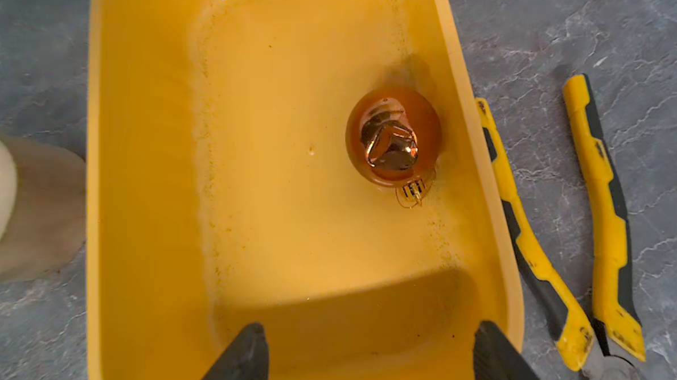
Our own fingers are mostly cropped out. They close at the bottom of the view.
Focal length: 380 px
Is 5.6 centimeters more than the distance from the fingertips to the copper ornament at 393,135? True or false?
False

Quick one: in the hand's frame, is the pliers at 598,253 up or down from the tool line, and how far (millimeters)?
It's 38 millimeters down in the gripper's frame.

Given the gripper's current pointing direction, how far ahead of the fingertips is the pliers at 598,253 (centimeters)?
I'd say 7.7 centimeters.

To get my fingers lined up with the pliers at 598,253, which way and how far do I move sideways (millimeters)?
100 millimeters to the right, approximately.

